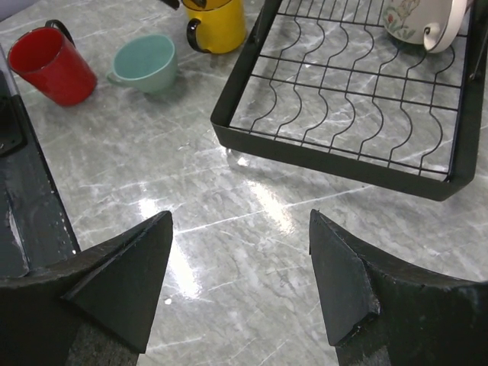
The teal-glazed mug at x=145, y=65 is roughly 9.4 cm across.
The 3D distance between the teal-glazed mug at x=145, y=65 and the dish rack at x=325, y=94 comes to 28.4 cm.
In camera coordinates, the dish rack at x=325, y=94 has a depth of 42.8 cm.
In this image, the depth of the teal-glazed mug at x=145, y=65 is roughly 47.1 cm.
